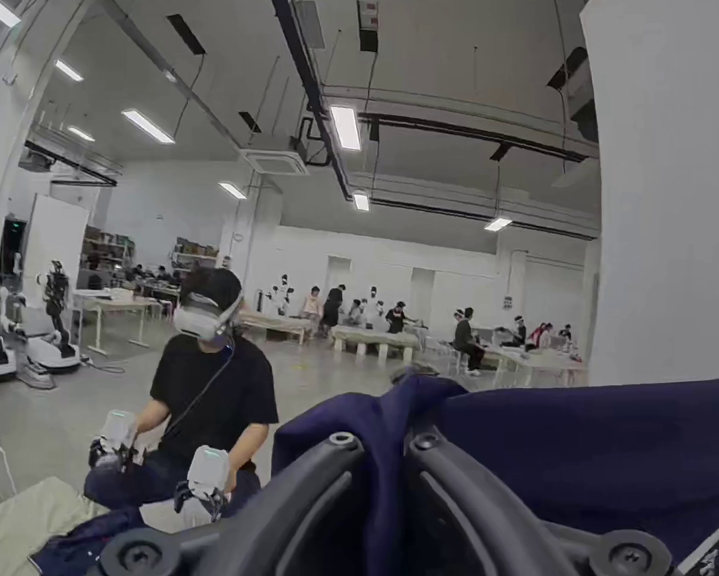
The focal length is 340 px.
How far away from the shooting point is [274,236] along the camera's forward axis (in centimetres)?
852.8

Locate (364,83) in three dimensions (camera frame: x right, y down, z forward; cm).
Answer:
(2.7, -387.6, 565.9)

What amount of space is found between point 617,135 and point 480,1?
388.6cm

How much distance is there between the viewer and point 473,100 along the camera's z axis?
5.55 m

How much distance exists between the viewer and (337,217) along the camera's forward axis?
8.55 m

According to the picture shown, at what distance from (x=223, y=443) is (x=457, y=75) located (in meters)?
6.18

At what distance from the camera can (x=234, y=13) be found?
395.9cm

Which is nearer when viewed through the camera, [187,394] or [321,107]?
[187,394]

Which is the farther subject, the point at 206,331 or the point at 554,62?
the point at 554,62

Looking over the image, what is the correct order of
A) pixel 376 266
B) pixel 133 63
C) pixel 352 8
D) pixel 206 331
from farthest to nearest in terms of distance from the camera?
pixel 376 266
pixel 133 63
pixel 352 8
pixel 206 331

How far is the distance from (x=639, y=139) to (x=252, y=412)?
1824 millimetres

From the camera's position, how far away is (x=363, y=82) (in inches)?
221.62

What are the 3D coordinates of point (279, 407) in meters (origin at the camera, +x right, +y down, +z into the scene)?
(-0.901, 1.318, 3.559)

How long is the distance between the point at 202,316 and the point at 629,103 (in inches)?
71.58

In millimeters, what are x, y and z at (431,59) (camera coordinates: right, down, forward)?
(1131, -3837, 4717)

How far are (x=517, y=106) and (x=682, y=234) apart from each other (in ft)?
19.84

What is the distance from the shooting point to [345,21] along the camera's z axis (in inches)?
162.98

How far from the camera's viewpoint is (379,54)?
4.83m

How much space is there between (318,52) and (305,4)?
1.13 metres

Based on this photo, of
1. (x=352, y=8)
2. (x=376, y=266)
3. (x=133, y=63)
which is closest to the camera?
(x=352, y=8)

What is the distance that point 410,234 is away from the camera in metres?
8.46

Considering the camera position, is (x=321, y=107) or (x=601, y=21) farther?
(x=321, y=107)

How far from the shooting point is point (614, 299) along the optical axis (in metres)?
1.08
